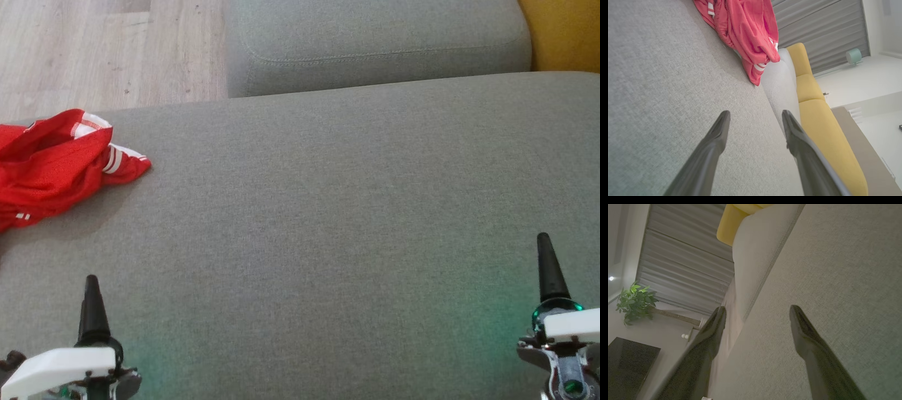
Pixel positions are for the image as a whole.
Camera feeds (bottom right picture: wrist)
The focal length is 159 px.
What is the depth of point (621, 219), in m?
2.896
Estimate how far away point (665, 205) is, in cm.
315.8
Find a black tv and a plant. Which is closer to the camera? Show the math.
Black tv: at (612, 369), depth ≈ 212.9 cm
Plant: at (634, 301), depth ≈ 307.9 cm
Comparison: 212.9 < 307.9
Closer to the camera: black tv
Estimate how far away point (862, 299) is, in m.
0.151
